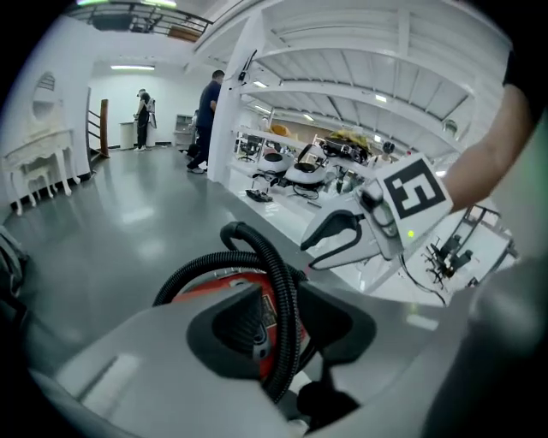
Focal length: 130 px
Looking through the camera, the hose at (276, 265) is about 0.227 meters away.
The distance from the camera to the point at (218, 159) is 1.443 meters.
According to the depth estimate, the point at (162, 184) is 1.206 meters from the camera.
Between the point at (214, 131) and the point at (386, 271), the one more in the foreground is the point at (386, 271).
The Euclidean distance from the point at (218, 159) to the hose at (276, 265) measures 1.645 meters.
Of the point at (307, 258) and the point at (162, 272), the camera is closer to the point at (162, 272).
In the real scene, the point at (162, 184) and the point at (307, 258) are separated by 1.781 meters, point to point.
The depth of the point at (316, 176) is 1.005 meters.
